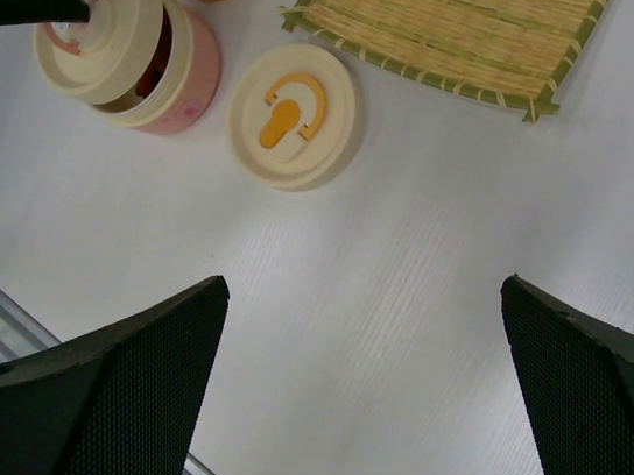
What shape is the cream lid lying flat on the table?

It is round.

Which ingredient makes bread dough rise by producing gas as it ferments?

Yeast

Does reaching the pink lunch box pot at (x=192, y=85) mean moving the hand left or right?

I'm going with left.

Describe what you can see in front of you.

A white table holds a pink and cream container with its lid tilted open, a separate cream lid with an orange handle, and a woven green mat, with two dark gripper fingers in the foreground.

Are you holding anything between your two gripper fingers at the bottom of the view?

No, there is nothing between the two dark fingers.

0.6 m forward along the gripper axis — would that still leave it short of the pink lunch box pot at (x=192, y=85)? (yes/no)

No.

